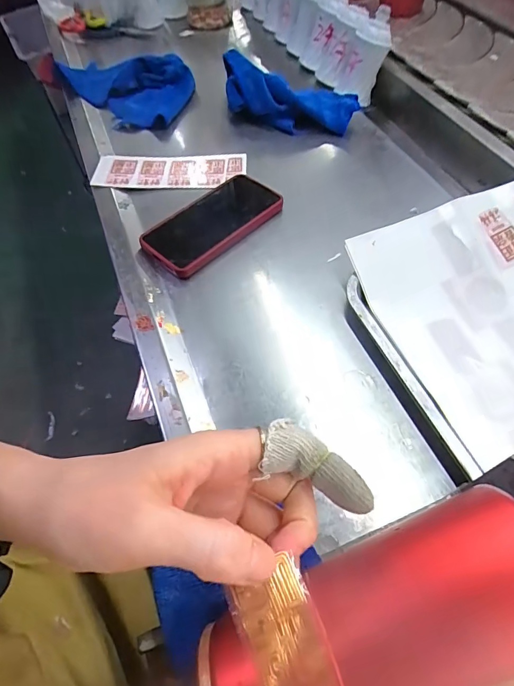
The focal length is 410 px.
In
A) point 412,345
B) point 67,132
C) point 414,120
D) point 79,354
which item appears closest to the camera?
point 412,345

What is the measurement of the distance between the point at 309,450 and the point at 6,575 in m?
0.200

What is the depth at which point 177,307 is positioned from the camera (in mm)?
434

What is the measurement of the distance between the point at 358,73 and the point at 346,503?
2.230ft

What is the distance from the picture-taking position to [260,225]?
49.8 centimetres

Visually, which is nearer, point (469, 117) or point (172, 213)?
point (172, 213)

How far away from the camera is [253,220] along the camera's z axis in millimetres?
491

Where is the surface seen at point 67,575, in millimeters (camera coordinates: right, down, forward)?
(-171, 209, 373)

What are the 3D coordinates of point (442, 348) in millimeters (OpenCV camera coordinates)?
(176, 5, 392)

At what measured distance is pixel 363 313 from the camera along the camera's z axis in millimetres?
398

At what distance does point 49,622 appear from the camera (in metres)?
0.337

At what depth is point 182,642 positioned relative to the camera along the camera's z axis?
0.235 m

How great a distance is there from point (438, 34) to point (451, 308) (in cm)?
63.2

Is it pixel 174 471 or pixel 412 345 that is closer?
pixel 174 471

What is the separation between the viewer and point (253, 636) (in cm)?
17.4

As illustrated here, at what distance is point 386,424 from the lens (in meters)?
0.353

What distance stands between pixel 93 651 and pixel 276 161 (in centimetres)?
65.8

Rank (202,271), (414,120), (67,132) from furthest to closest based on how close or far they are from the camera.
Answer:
1. (67,132)
2. (414,120)
3. (202,271)

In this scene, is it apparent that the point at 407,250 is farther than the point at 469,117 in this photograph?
No

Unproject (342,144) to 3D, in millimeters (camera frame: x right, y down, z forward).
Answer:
(131, -303, 632)

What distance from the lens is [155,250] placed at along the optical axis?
0.451 metres

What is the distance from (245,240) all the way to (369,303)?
16.5 centimetres

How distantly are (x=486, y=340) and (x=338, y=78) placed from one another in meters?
0.541
